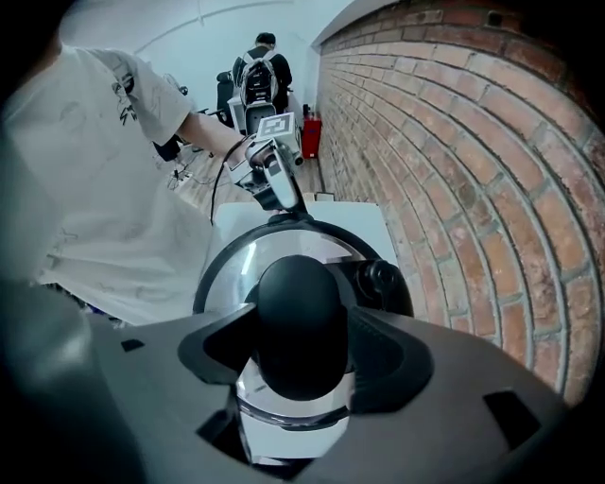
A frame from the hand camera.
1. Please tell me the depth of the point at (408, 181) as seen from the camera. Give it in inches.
Around 13.1 in
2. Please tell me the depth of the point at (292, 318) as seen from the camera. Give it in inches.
Around 3.5 in
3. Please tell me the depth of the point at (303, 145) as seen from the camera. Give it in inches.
Around 66.3 in
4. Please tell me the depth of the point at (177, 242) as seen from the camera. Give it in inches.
Around 12.3 in
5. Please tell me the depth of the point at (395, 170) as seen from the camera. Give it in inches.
Around 15.1 in
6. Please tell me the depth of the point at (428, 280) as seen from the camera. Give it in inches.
Around 10.7 in
